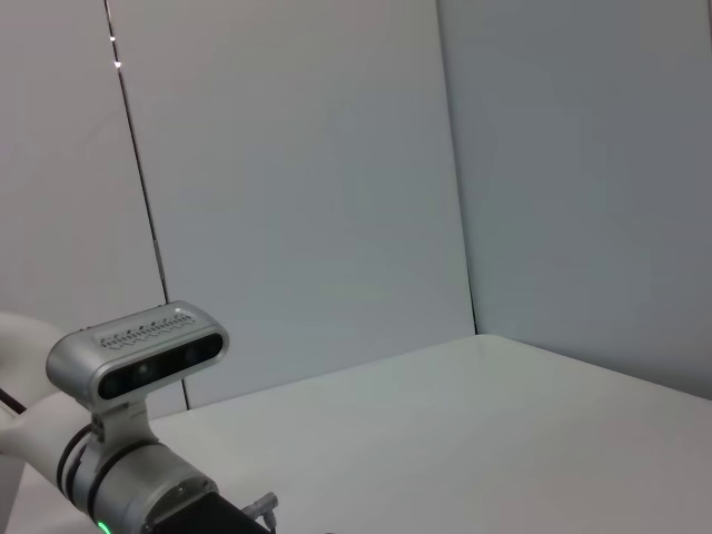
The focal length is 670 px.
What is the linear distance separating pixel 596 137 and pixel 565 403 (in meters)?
0.265

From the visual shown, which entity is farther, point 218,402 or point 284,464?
point 218,402

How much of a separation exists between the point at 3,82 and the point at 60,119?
0.062m

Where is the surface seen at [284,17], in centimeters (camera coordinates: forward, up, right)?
(78.5, 29.1, -9.2)

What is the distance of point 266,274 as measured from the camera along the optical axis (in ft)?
2.690

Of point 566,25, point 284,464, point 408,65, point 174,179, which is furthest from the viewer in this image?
point 408,65

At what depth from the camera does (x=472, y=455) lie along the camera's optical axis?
0.563m

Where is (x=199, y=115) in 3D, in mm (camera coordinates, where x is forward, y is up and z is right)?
(763, 173, -185)

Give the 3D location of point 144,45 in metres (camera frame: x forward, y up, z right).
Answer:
(0.731, 0.240, -0.236)

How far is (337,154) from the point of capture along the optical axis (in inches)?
32.77

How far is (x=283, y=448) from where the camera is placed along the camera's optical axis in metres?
0.637

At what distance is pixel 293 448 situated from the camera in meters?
0.633

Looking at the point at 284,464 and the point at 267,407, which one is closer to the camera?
the point at 284,464

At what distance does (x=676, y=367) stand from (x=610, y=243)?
0.449 feet

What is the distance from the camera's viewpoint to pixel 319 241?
2.755ft

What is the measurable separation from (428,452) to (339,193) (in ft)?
1.217

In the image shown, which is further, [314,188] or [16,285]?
[314,188]

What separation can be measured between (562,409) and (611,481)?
14.6 cm

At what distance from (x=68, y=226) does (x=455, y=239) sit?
1.569 feet

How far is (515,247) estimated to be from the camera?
2.726 feet

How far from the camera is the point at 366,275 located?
0.871 metres

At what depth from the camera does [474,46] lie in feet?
2.665

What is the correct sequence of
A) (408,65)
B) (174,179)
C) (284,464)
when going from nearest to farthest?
(284,464)
(174,179)
(408,65)
